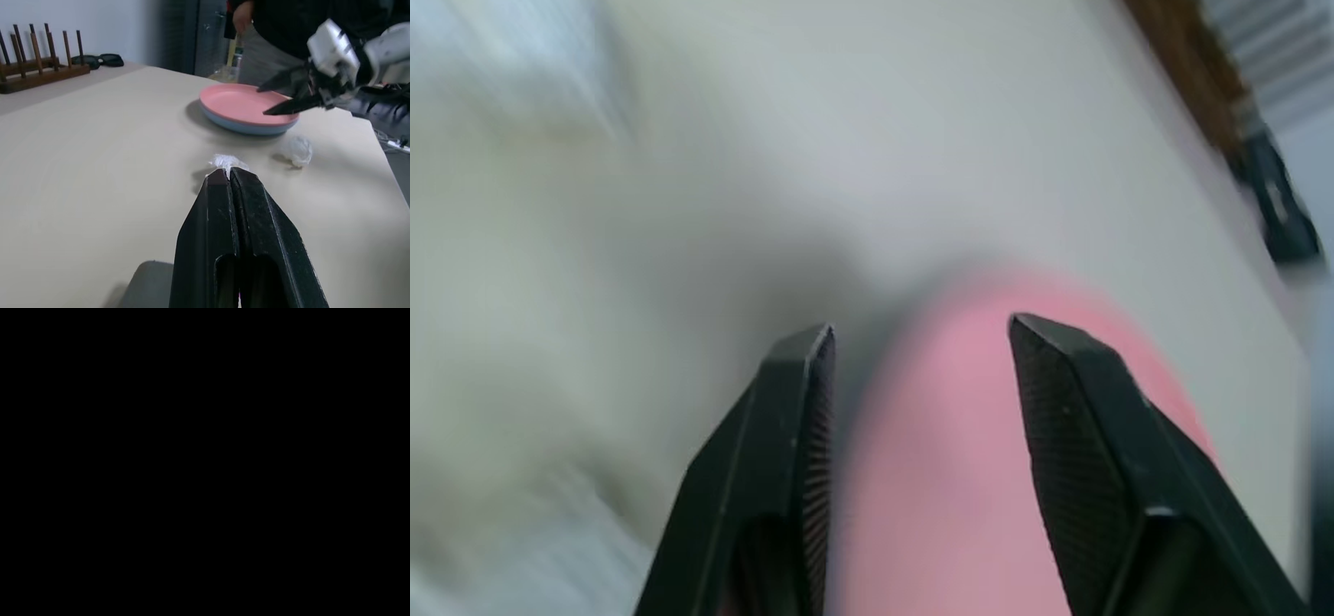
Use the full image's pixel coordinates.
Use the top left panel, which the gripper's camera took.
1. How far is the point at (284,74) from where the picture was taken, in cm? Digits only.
38.0
